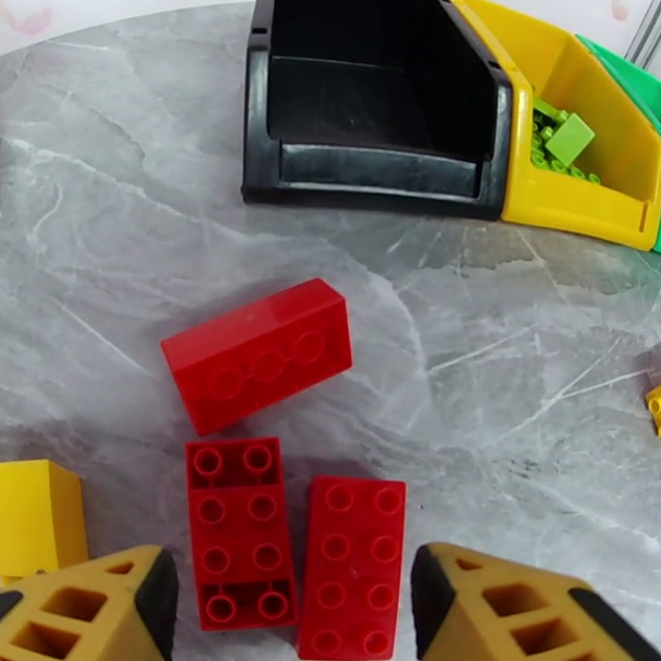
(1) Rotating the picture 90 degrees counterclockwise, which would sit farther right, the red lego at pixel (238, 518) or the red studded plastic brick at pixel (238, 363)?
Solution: the red lego
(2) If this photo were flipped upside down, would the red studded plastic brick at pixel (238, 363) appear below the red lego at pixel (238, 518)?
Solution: yes
